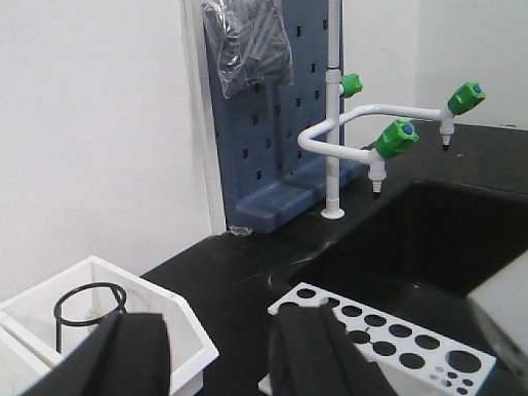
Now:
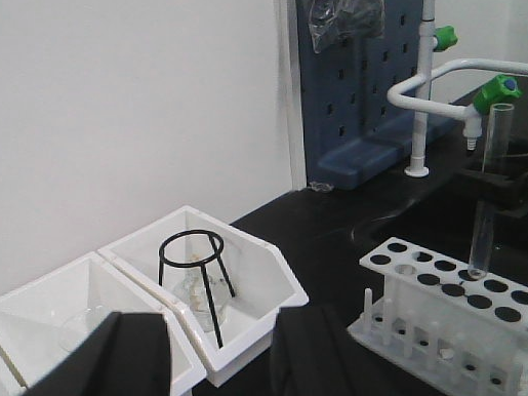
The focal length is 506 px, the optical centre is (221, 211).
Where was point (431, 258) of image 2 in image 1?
[338, 303]
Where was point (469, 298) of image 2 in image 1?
[374, 344]
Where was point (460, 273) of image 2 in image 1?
[366, 318]
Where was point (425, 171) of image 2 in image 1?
[341, 213]
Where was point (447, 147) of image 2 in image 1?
[360, 189]
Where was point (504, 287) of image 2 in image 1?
[409, 332]
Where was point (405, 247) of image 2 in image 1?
[314, 293]
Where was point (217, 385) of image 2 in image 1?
out of view
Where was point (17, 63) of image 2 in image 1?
out of view
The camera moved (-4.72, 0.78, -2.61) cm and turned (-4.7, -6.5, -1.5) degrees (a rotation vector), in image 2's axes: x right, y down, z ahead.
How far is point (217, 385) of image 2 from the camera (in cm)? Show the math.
Match in image 1: out of view, so can't triangulate
Depth ≈ 59.5 cm
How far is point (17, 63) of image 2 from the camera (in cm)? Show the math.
Match in image 1: out of view, so can't triangulate
Depth ≈ 61.3 cm
